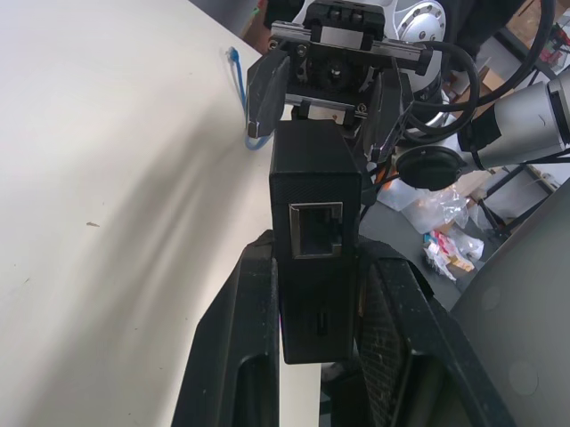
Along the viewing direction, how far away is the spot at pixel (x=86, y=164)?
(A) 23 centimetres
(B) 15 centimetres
(A) 23 centimetres
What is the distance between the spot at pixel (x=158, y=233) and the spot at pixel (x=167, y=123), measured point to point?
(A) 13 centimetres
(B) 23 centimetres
(A) 13 centimetres
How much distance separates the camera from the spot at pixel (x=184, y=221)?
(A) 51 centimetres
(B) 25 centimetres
(B) 25 centimetres
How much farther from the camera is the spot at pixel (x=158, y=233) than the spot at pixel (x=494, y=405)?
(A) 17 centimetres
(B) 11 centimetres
(A) 17 centimetres
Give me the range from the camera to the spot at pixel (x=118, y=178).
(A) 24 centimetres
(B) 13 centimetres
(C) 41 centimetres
(A) 24 centimetres
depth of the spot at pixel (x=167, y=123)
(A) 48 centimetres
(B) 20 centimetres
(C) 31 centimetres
(C) 31 centimetres
